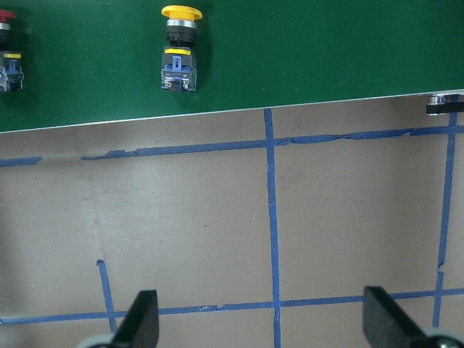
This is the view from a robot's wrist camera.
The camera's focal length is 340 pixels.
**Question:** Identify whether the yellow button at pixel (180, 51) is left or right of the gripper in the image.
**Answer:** left

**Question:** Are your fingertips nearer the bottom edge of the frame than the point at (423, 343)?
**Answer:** no

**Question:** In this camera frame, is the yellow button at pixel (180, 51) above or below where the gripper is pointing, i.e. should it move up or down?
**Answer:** up

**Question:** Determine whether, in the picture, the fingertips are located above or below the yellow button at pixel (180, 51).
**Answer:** below

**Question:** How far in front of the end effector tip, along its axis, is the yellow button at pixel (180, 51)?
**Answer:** 18.2 centimetres

